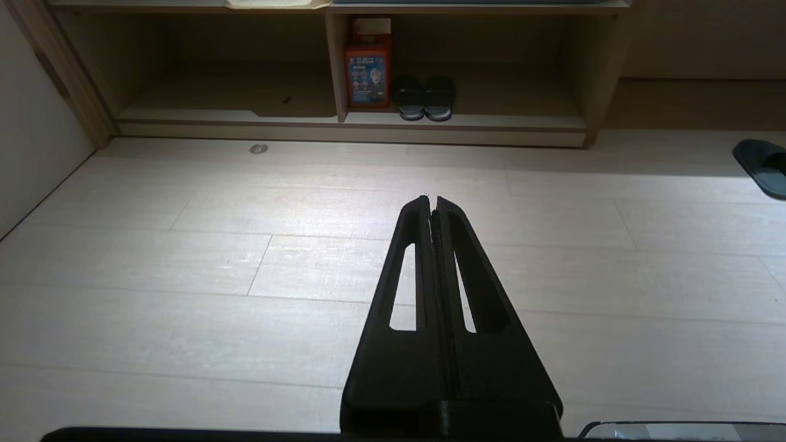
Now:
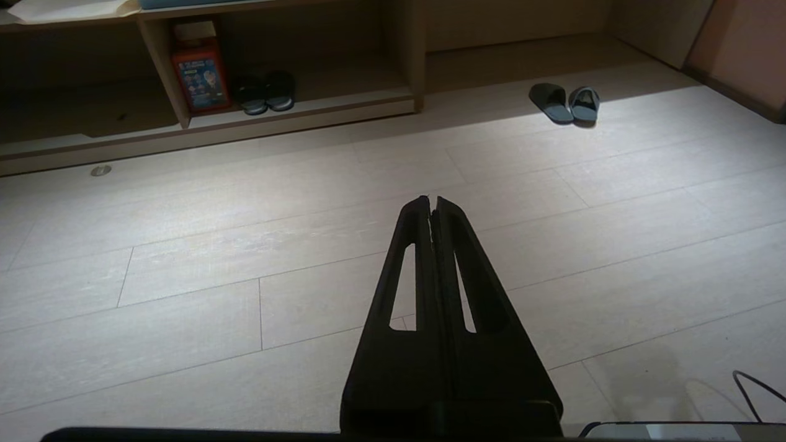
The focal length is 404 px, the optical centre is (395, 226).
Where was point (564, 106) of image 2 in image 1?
[785, 176]
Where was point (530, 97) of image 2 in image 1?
[734, 154]
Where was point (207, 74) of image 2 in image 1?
[373, 72]
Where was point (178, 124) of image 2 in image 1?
[336, 117]
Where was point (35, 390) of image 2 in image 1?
[167, 359]
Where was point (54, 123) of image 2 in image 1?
[230, 96]
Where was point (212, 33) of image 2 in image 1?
[387, 31]
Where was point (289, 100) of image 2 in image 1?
[447, 111]
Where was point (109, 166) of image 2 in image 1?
[266, 145]
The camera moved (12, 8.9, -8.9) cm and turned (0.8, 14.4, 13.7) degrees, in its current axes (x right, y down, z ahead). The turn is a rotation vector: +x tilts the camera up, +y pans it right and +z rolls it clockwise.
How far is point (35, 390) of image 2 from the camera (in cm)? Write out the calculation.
In image 1: (167, 359)
Lens distortion: small
With the camera's turn undone = (167, 359) rotated by (-0.8, -14.4, -13.7) degrees = (57, 466)
Disparity in y = 466 - 390 = 76 px
Pixels from centre = 466 - 226 = 240 px
Depth = (focal length × move down - pixels from centre × move ahead) / disparity = (404 × 8.9 - 240 × (-8.9)) / 76 = (3595.6 - (-2136)) / 76 = 5731.6 / 76 = 75.4 cm
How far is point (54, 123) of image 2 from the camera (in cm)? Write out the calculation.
In image 1: (230, 96)
Lens distortion: small
With the camera's turn undone = (230, 96) rotated by (-0.8, -14.4, -13.7) degrees = (65, 144)
Disparity in y = 144 - 123 = 21 px
Pixels from centre = 144 - 226 = -82 px
Depth = (focal length × move down - pixels from centre × move ahead) / disparity = (404 × 8.9 - (-82) × (-8.9)) / 21 = (3595.6 - 729.8) / 21 = 2865.8 / 21 = 136.5 cm
